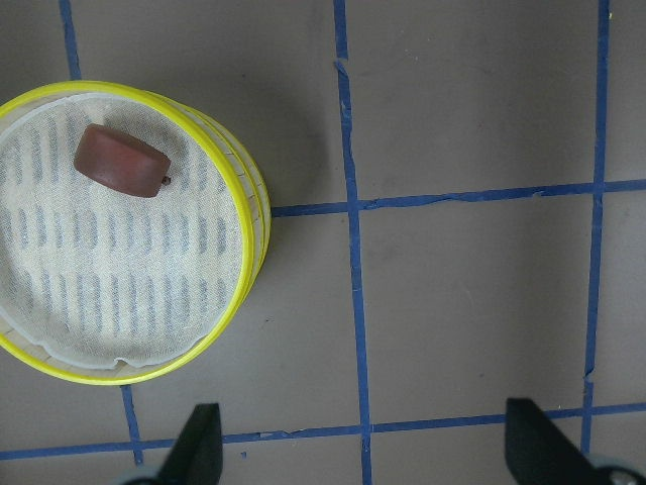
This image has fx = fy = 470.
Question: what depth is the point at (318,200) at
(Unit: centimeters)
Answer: 44.8 cm or so.

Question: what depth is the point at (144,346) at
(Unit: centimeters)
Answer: 37.8 cm or so.

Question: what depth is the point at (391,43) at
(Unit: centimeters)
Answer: 42.1 cm or so.

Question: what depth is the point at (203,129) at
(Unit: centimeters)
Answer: 32.6 cm or so.

